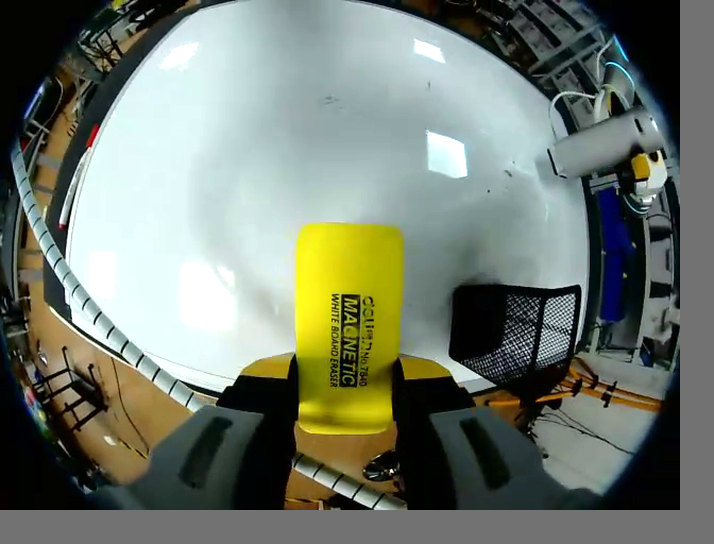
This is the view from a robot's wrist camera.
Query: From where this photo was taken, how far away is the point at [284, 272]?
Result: 163 millimetres.
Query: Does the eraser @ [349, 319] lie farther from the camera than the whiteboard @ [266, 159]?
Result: No.
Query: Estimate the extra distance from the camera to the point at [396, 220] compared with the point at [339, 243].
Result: 89 millimetres.
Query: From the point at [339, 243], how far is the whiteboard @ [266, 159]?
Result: 123 millimetres.
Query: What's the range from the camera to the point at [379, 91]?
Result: 183 millimetres.
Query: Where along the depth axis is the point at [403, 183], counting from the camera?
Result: 182 millimetres.
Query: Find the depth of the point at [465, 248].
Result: 190 millimetres.
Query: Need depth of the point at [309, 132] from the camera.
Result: 170 millimetres.
